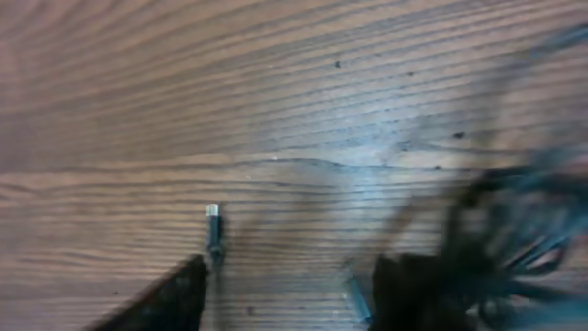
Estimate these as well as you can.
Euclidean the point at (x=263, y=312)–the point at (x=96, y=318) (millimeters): 102
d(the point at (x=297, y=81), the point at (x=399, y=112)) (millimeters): 64
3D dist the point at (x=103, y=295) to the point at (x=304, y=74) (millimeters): 182
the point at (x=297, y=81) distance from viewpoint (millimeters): 185
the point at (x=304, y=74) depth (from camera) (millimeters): 185
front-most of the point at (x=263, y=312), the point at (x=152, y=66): point at (x=263, y=312)
